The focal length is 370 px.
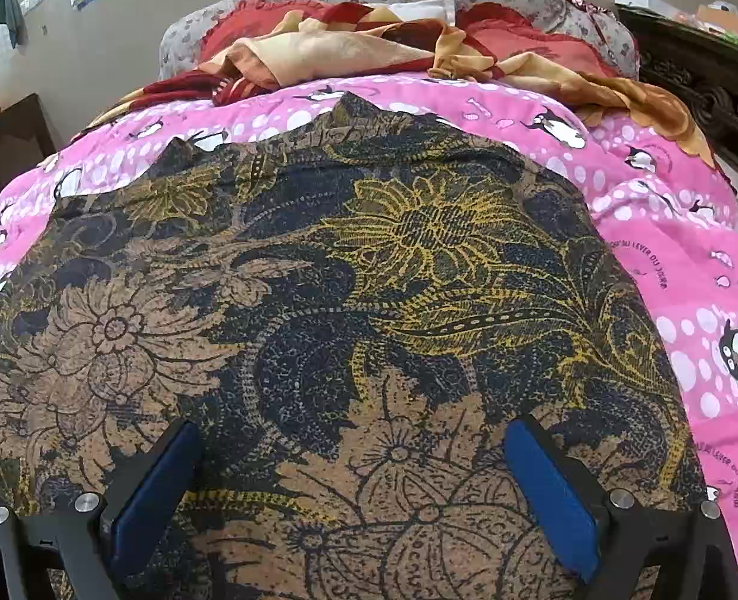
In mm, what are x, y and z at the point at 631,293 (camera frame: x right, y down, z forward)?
(120, -4, 136)

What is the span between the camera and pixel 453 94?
0.865ft

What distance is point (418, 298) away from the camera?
142mm

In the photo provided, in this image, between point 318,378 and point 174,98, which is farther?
point 174,98

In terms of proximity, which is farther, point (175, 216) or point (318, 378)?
point (175, 216)

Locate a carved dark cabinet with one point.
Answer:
(713,82)

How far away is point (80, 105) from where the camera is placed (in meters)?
1.042

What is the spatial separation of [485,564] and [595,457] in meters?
0.045

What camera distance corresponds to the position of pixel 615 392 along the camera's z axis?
0.103 metres

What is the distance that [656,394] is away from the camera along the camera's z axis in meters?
0.100

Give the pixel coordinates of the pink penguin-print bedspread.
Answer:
(731, 326)

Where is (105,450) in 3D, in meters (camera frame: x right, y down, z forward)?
(-0.097, 0.055, 0.101)

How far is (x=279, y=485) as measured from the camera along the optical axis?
0.319 ft

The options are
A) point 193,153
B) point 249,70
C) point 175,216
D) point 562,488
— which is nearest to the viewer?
point 562,488

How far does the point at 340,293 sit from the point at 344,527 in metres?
0.088

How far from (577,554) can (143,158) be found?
1.203ft

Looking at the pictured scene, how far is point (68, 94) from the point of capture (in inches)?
39.24

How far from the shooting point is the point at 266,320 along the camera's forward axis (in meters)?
0.138
